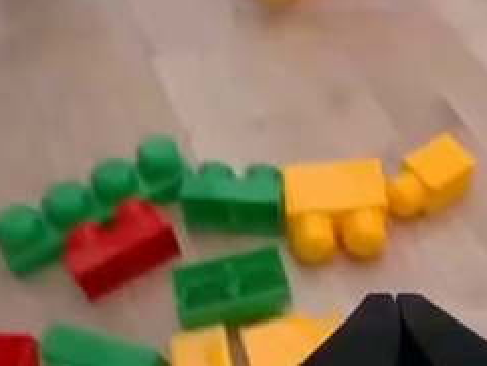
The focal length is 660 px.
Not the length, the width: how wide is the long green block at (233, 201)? 0.039 m
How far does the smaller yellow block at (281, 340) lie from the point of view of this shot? 0.351 m
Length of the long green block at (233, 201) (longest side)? 0.062 m
